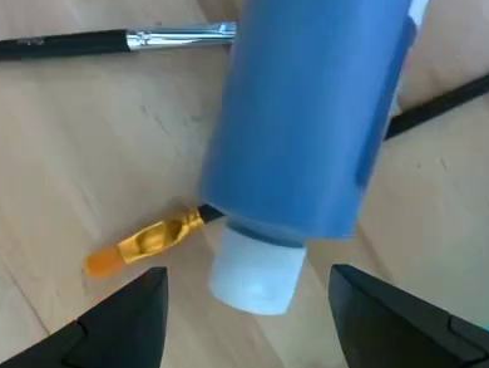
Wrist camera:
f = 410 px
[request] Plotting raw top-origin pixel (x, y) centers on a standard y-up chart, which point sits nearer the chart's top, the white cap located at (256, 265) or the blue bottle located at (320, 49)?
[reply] The white cap
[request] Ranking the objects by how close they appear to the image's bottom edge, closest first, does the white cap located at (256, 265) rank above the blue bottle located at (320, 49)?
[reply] Yes
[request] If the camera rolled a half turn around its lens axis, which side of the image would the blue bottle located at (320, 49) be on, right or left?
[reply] Left
